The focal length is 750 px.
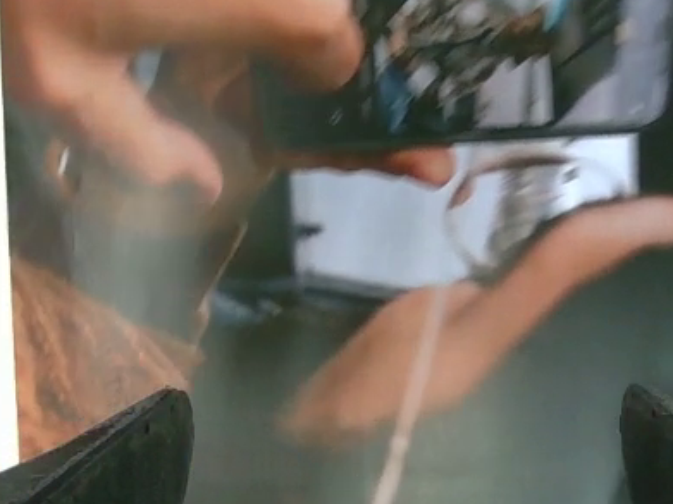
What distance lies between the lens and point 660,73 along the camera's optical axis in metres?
0.245

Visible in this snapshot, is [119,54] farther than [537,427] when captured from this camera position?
No

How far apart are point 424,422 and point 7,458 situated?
13.6 centimetres

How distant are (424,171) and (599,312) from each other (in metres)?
0.079

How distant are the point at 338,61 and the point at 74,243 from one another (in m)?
0.100

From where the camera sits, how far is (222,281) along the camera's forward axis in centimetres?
24.4

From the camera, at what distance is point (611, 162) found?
0.812 feet

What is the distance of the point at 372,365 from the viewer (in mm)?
249

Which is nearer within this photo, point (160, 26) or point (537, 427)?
point (160, 26)

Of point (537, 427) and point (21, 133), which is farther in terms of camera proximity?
point (537, 427)

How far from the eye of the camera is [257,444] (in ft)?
0.822

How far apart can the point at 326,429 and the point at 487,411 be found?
57 mm

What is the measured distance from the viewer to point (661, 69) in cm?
24.5

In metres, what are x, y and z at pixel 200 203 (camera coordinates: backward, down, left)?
(-0.242, -0.015, 0.042)

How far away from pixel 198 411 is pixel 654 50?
0.194m

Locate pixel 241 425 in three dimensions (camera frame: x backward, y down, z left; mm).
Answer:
(-249, 58, 31)

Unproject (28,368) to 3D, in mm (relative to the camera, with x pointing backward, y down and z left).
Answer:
(-242, 37, 96)

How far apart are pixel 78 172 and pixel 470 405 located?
0.485 ft

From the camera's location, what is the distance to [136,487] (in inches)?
4.71

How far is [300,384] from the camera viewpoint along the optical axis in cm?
24.9

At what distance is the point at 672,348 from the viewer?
0.837ft
